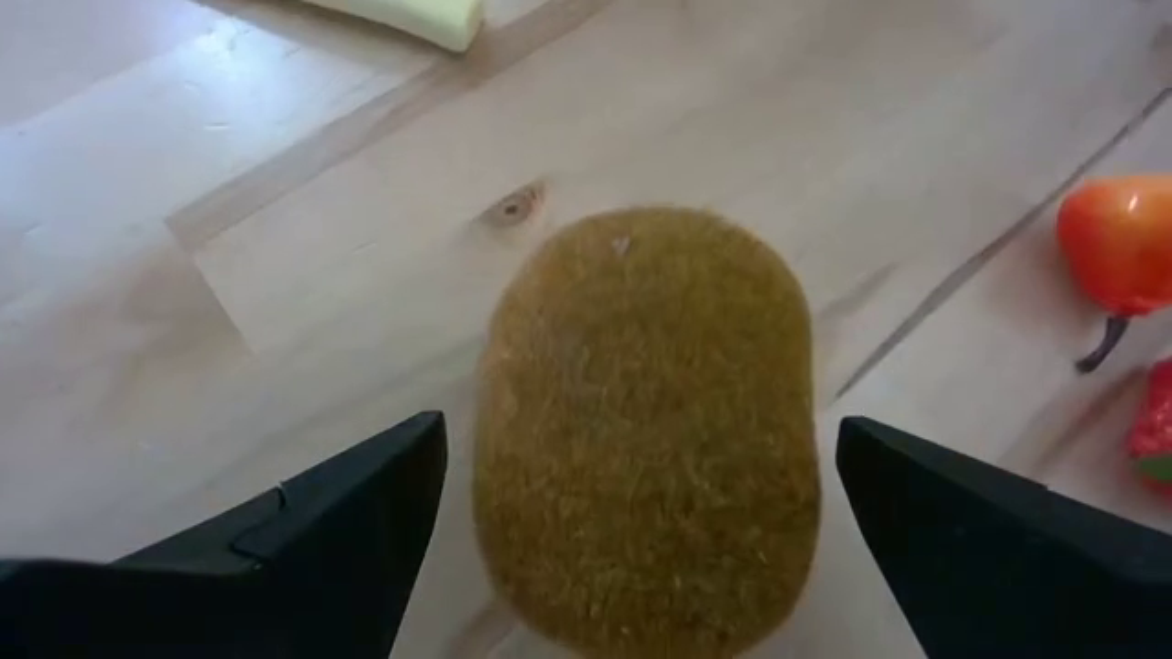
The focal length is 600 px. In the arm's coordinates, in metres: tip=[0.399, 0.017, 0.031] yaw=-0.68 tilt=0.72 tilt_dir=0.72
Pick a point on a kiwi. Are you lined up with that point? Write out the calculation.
Kiwi: at (649, 495)
Spot straight below the gripper: (645, 438)
Offset right in the image ≈ -0.005 m
Offset up in the image ≈ -0.012 m
Image right, in the arm's axes = (cos(yaw), sin(yaw)) = (cos(-0.68), sin(-0.68)) = (0.778, -0.629)
Image up, in the arm's axes = (-sin(yaw), cos(yaw)) = (0.629, 0.778)
Move = offset right × image right + offset up × image up = -0.005 × (0.778, -0.629) + (-0.012) × (0.629, 0.778) = (-0.011, -0.006) m
Goal = tip + move = (0.399, 0.017) + (-0.011, -0.006) = (0.388, 0.011) m
Distance to move = √((-0.011)² + (-0.006)²) = 0.013 m
Lined up (within 0.02 m)? 0.013 < 0.02, so yes
